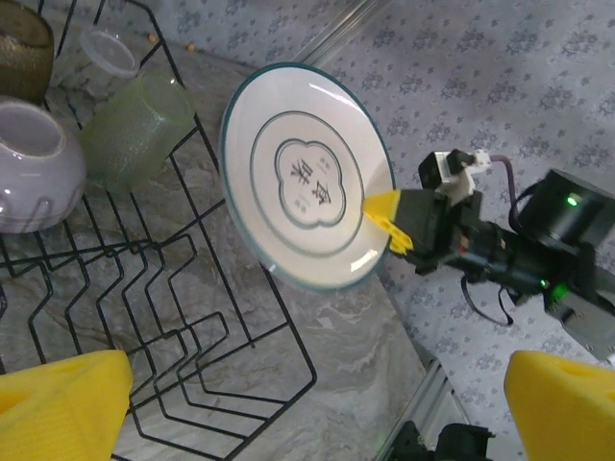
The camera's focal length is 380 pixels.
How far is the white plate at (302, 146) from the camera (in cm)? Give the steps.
True size ~ 19.0 cm
Opposite edges: (273, 65), (340, 287)
Size in pixels = sqrt((340 - 273)**2 + (287 - 65)**2) = 232 px
Distance = focal length * true size / size in pixels = 380 * 19.0 / 232 = 31.1 cm
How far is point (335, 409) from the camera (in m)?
0.53
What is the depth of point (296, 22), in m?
0.75
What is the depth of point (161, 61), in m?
0.58
